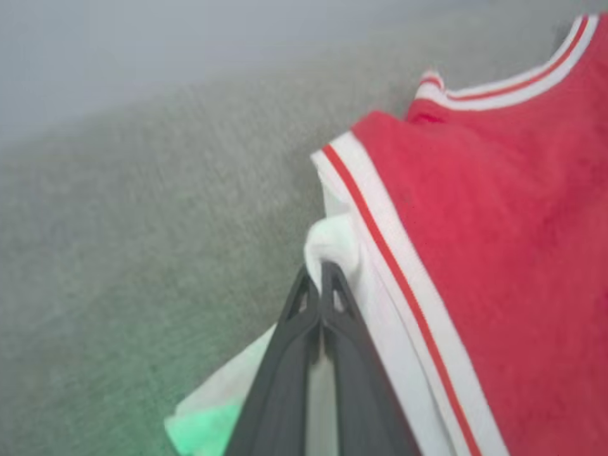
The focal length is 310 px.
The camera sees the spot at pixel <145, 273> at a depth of 139 millimeters.
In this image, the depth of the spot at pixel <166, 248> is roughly 142 millimeters.
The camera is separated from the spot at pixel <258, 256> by 145 millimeters.
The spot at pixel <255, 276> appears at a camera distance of 143 millimeters.
